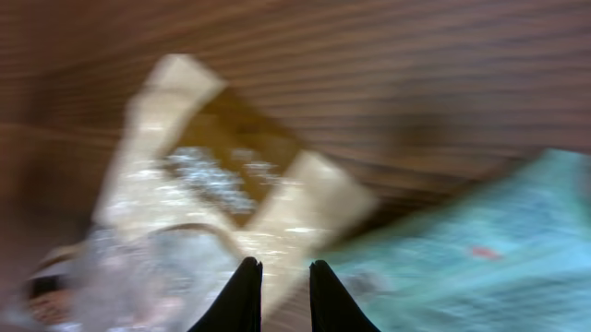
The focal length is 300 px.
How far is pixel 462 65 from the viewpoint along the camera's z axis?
0.460ft

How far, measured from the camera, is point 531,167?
0.13 m

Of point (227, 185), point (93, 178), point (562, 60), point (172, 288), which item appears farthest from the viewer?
point (93, 178)

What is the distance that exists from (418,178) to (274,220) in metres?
0.09

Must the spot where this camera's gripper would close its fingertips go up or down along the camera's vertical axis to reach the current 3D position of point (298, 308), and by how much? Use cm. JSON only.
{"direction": "down", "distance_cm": 5.4}

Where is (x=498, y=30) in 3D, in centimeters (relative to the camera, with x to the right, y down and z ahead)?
(9.3, -6.1, 13.4)

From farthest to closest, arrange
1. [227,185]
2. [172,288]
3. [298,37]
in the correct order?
[172,288] → [227,185] → [298,37]

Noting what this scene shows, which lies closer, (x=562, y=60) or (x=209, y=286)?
(x=562, y=60)

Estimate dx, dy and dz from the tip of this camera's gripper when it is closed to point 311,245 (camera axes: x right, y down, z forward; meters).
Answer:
(0.011, 0.013, 0.080)

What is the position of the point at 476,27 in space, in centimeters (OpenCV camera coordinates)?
(8.5, -6.4, 13.7)

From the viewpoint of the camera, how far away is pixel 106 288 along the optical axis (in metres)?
0.25

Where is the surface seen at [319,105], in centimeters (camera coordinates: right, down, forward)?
(1.5, -3.3, 16.9)

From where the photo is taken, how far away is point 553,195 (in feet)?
0.43

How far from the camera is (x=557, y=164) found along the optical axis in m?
0.13

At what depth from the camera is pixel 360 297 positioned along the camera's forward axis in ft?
0.55

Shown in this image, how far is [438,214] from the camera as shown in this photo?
149 millimetres

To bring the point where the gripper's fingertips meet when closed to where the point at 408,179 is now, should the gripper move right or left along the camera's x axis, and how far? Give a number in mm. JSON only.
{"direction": "right", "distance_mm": 60}

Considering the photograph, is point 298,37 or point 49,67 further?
point 49,67

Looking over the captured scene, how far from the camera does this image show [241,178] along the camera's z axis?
192 millimetres

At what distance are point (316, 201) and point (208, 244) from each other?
87 millimetres

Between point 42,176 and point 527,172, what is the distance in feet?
1.21

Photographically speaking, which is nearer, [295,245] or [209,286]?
[295,245]

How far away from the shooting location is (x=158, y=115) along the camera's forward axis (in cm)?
21.5

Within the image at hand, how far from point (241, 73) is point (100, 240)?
19.0 centimetres

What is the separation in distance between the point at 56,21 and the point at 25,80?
0.07 m

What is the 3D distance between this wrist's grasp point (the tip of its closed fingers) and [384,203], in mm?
82

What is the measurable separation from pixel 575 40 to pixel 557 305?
0.12 m
